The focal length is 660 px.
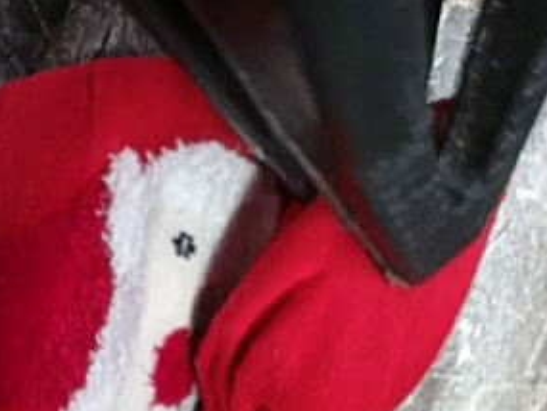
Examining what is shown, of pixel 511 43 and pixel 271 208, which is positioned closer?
pixel 511 43

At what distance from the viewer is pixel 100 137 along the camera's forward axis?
0.10m

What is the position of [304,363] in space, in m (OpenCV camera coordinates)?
(0.004, 0.020, 0.082)

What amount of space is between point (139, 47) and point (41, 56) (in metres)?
0.02

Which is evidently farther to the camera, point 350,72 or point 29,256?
point 29,256

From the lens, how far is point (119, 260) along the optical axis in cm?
9.6

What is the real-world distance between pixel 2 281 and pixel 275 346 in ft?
0.15

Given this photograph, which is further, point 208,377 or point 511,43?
point 208,377

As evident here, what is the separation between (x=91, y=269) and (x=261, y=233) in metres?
0.03

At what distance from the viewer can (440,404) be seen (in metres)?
0.11

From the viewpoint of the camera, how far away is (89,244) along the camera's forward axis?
96mm

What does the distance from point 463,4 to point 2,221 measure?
8.7cm

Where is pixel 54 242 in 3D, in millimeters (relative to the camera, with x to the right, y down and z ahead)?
(-33, 6, 97)

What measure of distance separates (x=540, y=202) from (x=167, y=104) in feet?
0.22

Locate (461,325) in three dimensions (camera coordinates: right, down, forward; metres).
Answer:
(0.032, 0.021, 0.111)

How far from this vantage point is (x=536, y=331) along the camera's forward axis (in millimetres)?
112

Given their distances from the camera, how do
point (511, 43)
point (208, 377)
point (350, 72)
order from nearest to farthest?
point (350, 72) < point (511, 43) < point (208, 377)

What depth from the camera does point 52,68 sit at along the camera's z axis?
4.14 inches

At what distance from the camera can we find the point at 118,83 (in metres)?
0.10

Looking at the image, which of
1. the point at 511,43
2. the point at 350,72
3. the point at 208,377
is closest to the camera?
the point at 350,72

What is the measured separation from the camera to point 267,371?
8.3 cm

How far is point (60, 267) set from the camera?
9.6 centimetres
